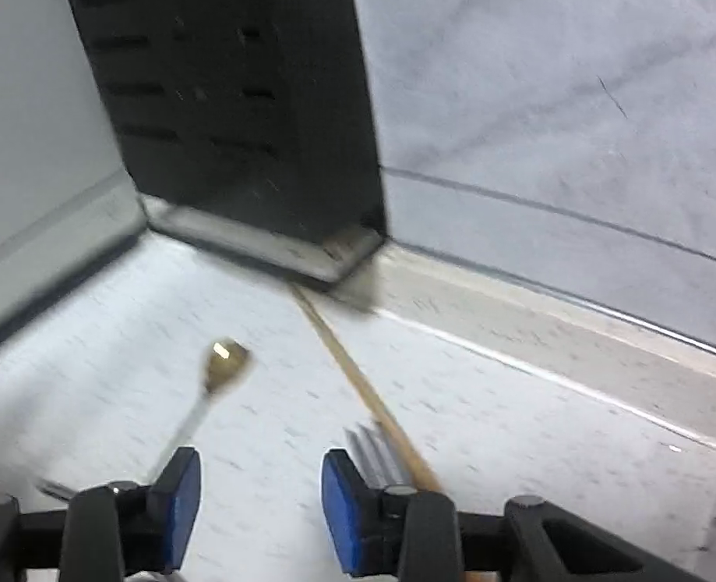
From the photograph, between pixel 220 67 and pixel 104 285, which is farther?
pixel 104 285

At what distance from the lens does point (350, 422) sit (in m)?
0.287

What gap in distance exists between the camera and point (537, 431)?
268mm

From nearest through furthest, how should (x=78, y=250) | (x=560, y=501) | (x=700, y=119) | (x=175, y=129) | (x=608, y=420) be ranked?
(x=700, y=119) < (x=560, y=501) < (x=608, y=420) < (x=175, y=129) < (x=78, y=250)

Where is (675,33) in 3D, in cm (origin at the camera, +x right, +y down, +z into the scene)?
(12.0, -9.4, 17.7)

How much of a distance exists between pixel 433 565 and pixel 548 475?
198 millimetres

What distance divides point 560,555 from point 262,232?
11.41 inches

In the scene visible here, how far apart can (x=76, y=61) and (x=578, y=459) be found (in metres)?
0.404

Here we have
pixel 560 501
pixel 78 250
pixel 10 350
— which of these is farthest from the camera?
pixel 78 250

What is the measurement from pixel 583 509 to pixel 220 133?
0.810 ft

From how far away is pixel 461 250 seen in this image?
30.7 centimetres

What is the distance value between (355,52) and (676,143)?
0.151 m

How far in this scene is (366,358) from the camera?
322 millimetres

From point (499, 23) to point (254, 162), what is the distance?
0.440ft

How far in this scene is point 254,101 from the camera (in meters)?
0.253

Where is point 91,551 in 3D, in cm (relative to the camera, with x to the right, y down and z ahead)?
(-3.4, 3.5, 6.6)

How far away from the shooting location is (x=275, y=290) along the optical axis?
383 mm

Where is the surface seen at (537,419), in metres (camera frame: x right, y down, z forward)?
(0.090, 0.061, 0.273)

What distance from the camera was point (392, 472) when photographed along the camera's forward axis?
10.14 inches

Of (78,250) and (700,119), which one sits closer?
(700,119)

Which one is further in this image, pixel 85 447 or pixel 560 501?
pixel 85 447

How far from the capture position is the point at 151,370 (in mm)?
333

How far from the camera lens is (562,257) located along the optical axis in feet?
0.879
